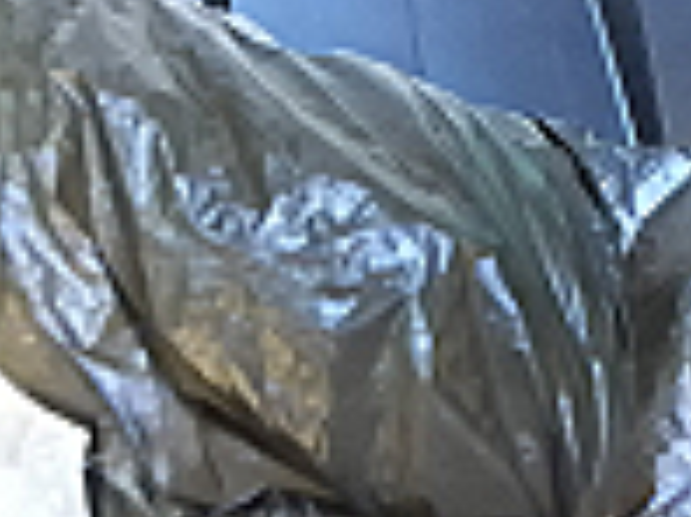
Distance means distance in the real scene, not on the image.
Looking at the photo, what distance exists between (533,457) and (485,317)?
26 mm

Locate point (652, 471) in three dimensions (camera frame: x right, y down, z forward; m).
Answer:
(0.057, 0.040, 0.111)

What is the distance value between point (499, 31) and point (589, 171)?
14.05 inches

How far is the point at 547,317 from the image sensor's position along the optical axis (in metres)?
0.116

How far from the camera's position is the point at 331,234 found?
0.124m

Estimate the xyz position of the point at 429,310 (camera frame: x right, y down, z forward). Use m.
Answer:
(0.016, 0.010, 0.116)

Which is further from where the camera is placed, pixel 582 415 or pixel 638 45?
pixel 638 45

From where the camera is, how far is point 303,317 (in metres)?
0.120

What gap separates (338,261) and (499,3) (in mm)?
419

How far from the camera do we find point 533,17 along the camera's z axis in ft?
1.567

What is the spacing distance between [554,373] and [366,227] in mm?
45

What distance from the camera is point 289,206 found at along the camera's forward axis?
12.8 centimetres

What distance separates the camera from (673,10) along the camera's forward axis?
47.5 centimetres

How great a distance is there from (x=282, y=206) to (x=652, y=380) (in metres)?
0.081

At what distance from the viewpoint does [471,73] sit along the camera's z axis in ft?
1.516

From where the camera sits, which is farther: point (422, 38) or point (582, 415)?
point (422, 38)

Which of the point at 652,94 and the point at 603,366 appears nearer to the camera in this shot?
the point at 603,366

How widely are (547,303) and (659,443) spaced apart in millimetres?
34

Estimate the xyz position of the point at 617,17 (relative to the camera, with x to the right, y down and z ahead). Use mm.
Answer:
(212, -188, 482)

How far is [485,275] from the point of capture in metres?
0.118

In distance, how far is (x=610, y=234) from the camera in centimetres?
13.7
